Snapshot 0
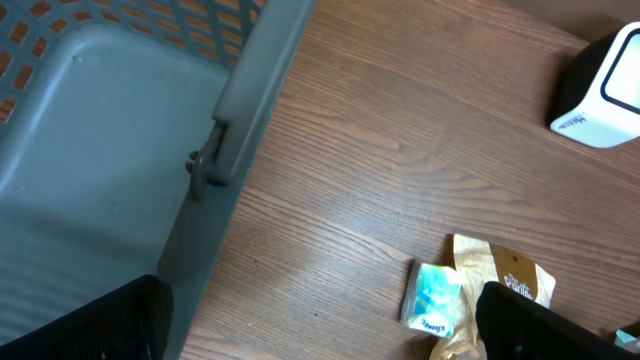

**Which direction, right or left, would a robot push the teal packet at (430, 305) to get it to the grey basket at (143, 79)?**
Left.

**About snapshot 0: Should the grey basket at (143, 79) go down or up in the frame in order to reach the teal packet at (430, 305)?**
Down.

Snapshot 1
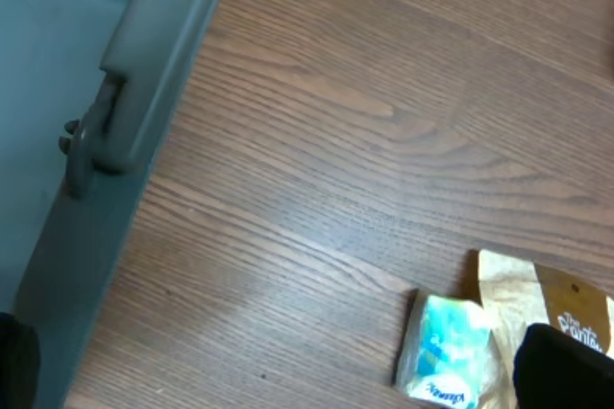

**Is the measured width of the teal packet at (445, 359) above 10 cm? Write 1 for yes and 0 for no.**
0

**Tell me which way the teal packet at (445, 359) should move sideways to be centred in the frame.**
Left.

